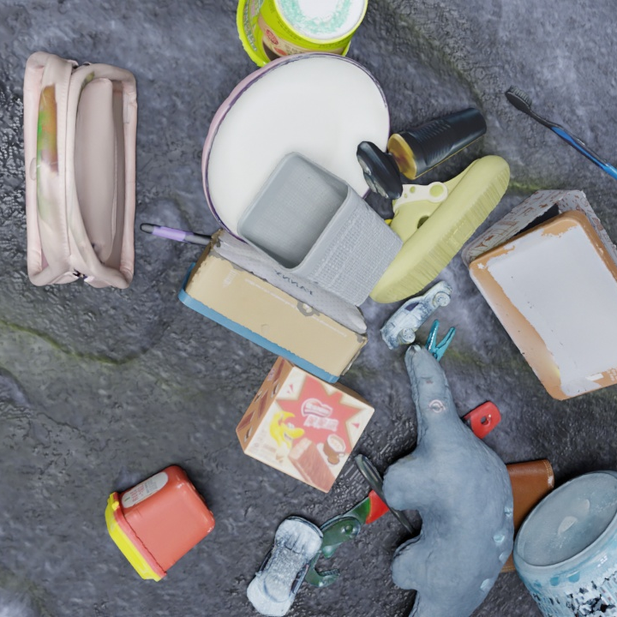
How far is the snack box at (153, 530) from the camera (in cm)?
73.5
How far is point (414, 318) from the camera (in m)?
0.796
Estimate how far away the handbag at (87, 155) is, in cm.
60.8
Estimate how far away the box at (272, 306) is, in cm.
73.7
